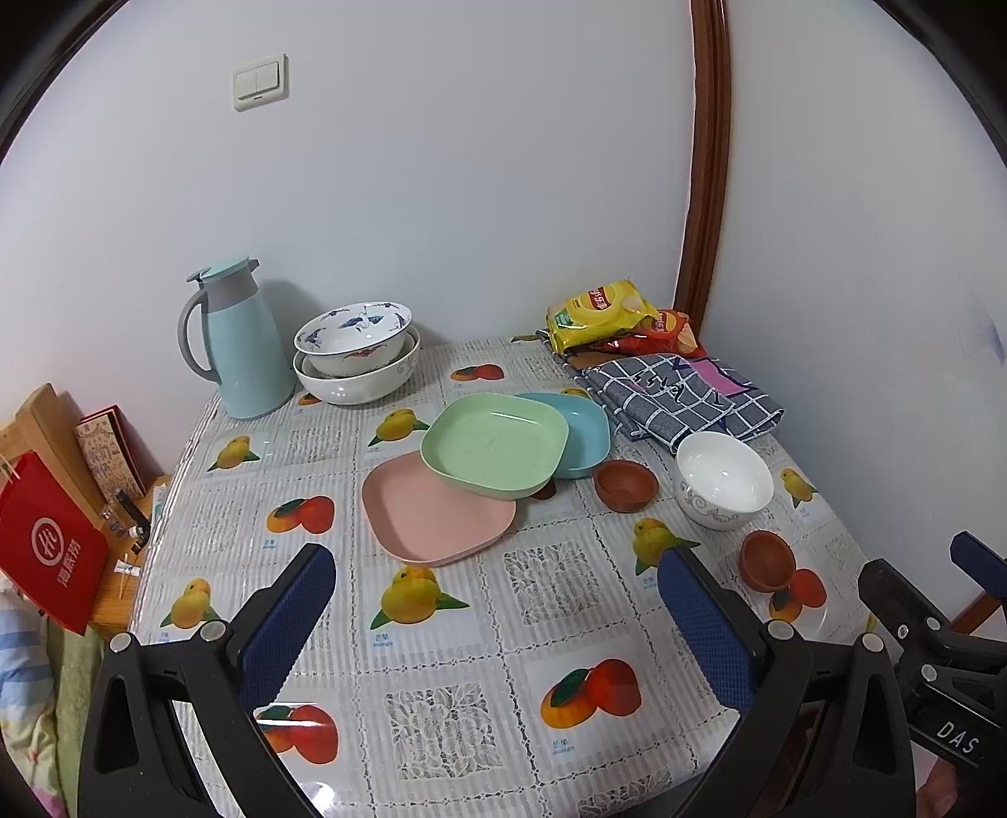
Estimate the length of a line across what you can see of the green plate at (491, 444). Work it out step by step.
Real span ~ 14.4 cm
Opposite edges: (430, 428), (559, 460)
Span in pixels = sqrt((559 - 430)**2 + (460 - 428)**2) = 133 px
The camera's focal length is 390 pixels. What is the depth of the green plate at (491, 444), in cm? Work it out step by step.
Depth = focal length * real span / span in pixels = 390 * 14.4 / 133 = 42.2 cm
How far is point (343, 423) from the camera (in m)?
0.503
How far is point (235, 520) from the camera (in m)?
0.369
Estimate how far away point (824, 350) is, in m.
0.457
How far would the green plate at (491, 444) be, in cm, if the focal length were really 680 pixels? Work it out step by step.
Depth = focal length * real span / span in pixels = 680 * 14.4 / 133 = 73.6 cm
